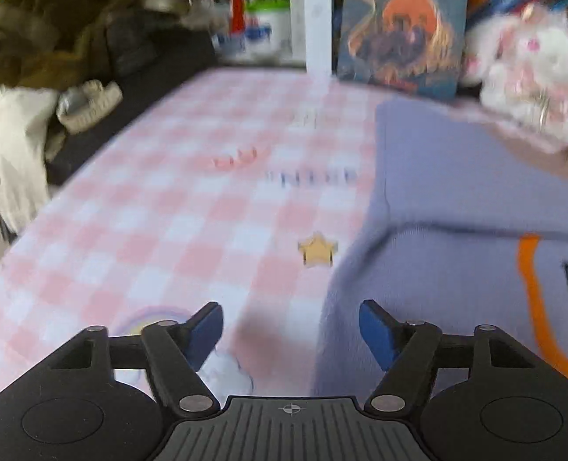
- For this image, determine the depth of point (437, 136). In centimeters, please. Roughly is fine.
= 26
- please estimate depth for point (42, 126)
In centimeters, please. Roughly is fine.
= 31
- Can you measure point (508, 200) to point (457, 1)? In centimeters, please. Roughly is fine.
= 26
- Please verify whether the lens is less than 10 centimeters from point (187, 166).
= No.
